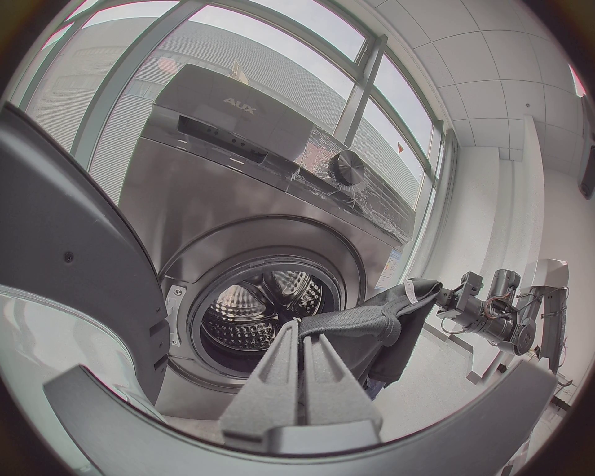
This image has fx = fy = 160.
Of the drum at (263, 310) and the surface at (271, 171), the lower depth value goes to the surface at (271, 171).
Straight-line distance, the surface at (423, 219) to the drum at (263, 310): 86.9 inches.
The distance between the lens and the surface at (292, 186) is 8.8 inches.
From the lens, the surface at (423, 219) is about 69.9 inches away.
Measured from the camera, the surface at (438, 182) is 67.5 inches away.
The surface at (160, 139) lies at roughly 5.5 inches from the camera.
From where the picture was taken, the surface at (351, 226) is about 11.4 inches away.
The surface at (172, 361) lies at roughly 8.4 inches from the camera.
